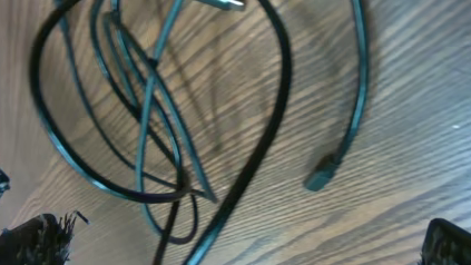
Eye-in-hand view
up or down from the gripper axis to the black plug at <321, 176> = Down
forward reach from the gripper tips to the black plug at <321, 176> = 89 mm
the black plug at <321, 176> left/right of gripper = Right
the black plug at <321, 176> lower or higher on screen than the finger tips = Higher
